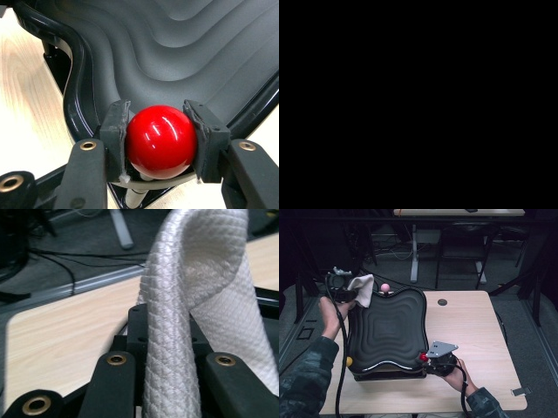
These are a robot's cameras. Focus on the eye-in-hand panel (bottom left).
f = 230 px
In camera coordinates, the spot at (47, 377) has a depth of 353 millimeters.
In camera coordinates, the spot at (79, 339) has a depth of 383 millimeters.
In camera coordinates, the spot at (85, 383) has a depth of 342 millimeters.
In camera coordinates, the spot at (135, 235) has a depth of 1489 millimeters.
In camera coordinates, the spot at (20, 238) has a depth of 1448 millimeters.
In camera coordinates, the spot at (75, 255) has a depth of 1444 millimeters.
